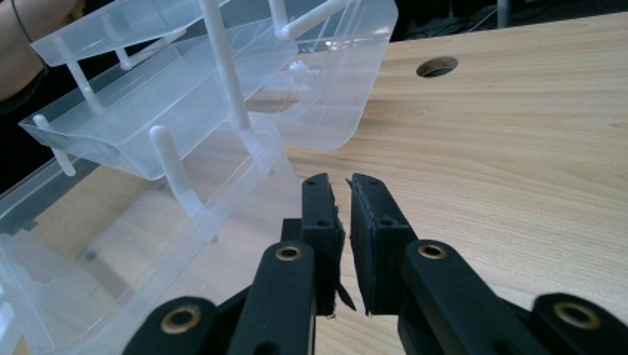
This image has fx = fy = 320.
closest between point (311, 156) and point (519, 335) ... Point (519, 335).
point (519, 335) to point (532, 182) dist ... 0.234 m.
3D dist point (311, 156) to point (502, 22) ... 1.542 m.
sensor-to-point (532, 182) distance ... 0.239 m.
farther from viewpoint point (384, 301) vs point (502, 22) ... Point (502, 22).
estimated 3D distance, point (480, 166) to point (384, 301) ... 0.229 m.
estimated depth of point (480, 166) ... 0.268 m.
